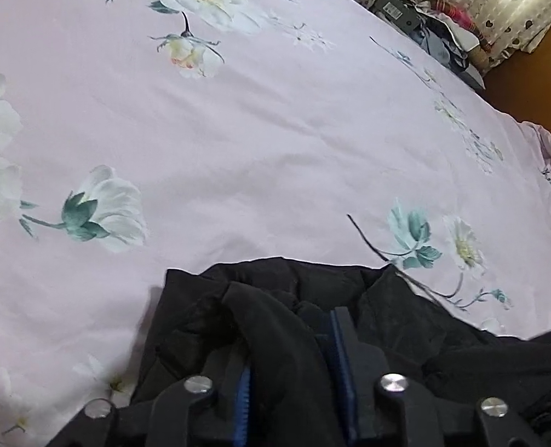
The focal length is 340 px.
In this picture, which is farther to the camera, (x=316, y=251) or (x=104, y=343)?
(x=316, y=251)

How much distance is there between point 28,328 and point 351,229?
0.288m

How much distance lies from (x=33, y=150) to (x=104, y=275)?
4.05 inches

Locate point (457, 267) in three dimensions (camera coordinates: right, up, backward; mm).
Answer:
(240, -57, -398)

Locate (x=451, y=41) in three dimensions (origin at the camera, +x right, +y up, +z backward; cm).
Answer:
(84.8, 90.1, -131.4)

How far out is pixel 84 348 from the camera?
160 mm

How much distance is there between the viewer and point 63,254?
0.175 m

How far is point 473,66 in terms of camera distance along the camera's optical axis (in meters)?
1.404

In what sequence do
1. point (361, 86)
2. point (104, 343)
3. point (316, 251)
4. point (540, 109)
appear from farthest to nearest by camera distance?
point (540, 109) → point (361, 86) → point (316, 251) → point (104, 343)

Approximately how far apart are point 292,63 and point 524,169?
0.889 m

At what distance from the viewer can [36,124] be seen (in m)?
0.191

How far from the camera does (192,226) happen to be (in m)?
0.238

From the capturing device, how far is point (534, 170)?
907 mm

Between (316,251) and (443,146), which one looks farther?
(443,146)

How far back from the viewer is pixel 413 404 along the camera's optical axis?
0.212ft

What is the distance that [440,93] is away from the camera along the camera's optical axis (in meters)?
0.743

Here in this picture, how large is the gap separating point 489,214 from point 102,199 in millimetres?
599

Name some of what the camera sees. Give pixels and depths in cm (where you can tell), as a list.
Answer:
- bed [242, 118]: 31.8 cm
- black garment [297, 337]
